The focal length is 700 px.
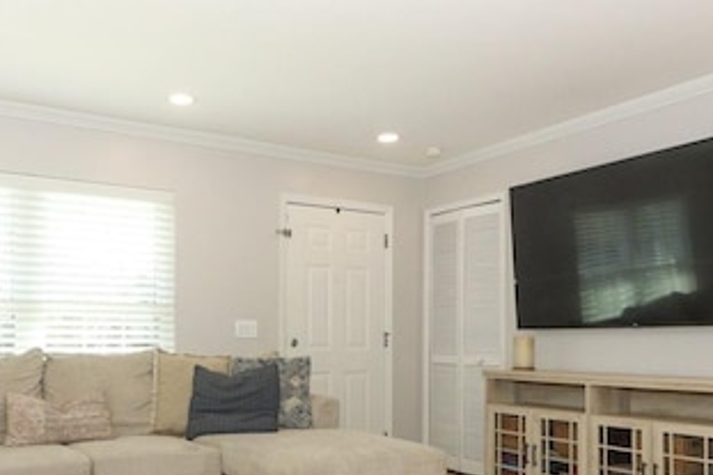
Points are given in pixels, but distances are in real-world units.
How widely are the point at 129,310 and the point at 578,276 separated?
2866 millimetres

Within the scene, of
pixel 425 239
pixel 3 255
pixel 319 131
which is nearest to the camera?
pixel 3 255

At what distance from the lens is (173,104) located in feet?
14.1

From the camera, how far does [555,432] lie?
4.29 metres

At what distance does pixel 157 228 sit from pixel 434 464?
7.95 ft

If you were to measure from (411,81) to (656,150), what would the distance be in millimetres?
1494

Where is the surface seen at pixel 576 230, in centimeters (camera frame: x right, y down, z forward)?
(133, -1, 465)

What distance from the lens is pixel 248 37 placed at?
345 centimetres

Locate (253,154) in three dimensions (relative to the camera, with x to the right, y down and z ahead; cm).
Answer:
(-77, -58, 519)

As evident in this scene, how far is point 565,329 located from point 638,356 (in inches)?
19.8

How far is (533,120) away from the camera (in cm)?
491

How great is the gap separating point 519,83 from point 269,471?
2513mm

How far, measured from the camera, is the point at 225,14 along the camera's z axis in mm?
3201

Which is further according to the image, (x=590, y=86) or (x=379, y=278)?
(x=379, y=278)

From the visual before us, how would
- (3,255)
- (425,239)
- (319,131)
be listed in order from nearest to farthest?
(3,255)
(319,131)
(425,239)

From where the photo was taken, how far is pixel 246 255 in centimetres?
504

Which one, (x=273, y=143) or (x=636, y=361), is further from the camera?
(x=273, y=143)

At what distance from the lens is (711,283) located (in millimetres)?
3935

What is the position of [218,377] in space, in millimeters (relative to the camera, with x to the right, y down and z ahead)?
(-814, 824, 4021)

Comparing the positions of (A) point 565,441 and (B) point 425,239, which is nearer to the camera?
(A) point 565,441

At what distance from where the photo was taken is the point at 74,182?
4371 millimetres

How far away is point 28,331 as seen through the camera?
4.10 meters

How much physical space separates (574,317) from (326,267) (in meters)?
1.80
